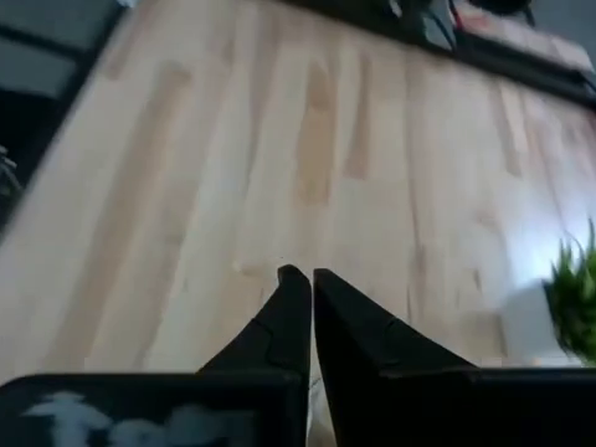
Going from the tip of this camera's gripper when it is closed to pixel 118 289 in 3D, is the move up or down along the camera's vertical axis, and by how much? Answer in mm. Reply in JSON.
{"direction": "down", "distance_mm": 36}

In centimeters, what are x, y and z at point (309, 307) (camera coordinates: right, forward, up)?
(0.2, 8.2, -1.7)

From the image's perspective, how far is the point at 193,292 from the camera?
33.8 centimetres

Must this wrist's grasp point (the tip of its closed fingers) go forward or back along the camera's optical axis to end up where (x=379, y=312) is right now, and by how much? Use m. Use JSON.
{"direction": "back", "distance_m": 0.032}

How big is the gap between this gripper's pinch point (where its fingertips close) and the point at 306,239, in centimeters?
28.8

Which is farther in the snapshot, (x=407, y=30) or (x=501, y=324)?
(x=407, y=30)

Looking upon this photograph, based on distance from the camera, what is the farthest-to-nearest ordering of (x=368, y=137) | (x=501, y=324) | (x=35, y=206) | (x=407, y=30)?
(x=407, y=30), (x=368, y=137), (x=501, y=324), (x=35, y=206)

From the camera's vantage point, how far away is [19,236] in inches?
12.40

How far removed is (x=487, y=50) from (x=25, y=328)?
707 millimetres

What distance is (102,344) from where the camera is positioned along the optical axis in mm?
297

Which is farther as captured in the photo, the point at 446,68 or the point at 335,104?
the point at 446,68

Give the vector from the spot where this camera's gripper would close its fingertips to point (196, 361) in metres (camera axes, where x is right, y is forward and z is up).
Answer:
(-0.085, 0.203, -0.090)

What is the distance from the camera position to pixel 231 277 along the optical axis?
1.166 ft

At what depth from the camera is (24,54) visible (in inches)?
15.74

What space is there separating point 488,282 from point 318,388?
0.23m

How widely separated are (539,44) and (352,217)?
562 millimetres

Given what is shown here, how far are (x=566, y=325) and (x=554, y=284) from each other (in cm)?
3.6

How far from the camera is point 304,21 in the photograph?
22.39 inches

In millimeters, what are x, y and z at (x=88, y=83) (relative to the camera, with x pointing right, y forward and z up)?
(-217, 407, 145)

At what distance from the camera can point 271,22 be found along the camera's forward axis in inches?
21.47

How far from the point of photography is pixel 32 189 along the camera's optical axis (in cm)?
33.7

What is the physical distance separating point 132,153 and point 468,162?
1.333 ft

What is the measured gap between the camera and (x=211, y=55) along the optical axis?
481 mm

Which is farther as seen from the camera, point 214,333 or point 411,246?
point 411,246

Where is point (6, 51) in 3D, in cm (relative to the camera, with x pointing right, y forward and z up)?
(-29.8, 39.5, 17.6)

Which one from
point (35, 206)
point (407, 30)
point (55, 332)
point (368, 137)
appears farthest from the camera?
point (407, 30)

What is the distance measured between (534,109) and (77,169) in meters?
0.64
